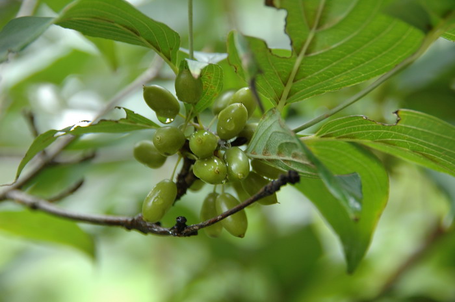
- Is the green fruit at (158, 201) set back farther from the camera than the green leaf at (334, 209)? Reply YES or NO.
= NO.
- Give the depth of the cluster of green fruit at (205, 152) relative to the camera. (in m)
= 0.19
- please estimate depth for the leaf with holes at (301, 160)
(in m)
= 0.18
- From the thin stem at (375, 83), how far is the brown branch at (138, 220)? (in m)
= 0.08
